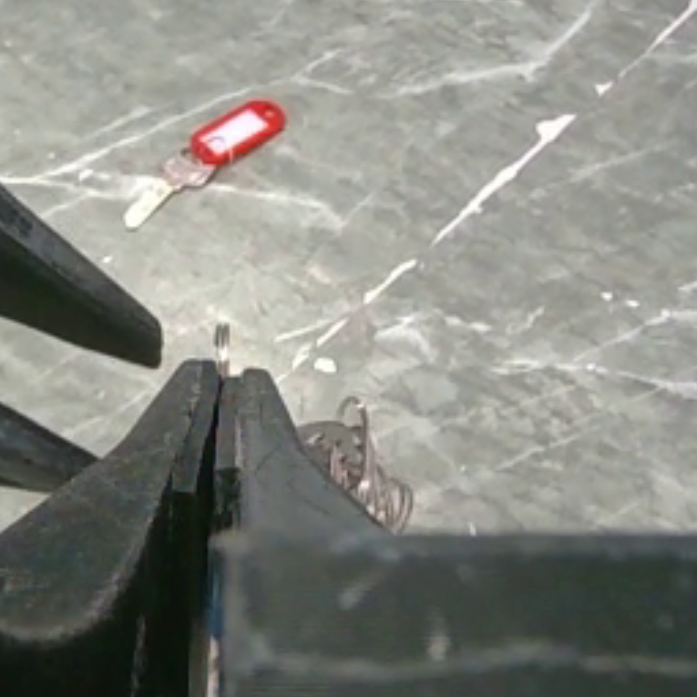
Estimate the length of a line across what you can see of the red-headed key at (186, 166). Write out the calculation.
True size ≈ 8.3 cm
Edges: (133, 203), (277, 104)
Apparent size = √((277 - 133)² + (203 - 104)²) = 175 px
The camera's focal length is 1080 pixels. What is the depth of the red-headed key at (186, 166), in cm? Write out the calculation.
Distance = focal length × true size / apparent size = 1080 × 8.3 / 175 = 51.2 cm
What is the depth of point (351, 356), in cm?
43.2
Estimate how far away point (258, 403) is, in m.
0.124
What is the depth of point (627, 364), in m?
0.427
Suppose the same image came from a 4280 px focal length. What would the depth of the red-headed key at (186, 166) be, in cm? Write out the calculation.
Distance = focal length × true size / apparent size = 4280 × 8.3 / 175 = 203.0 cm
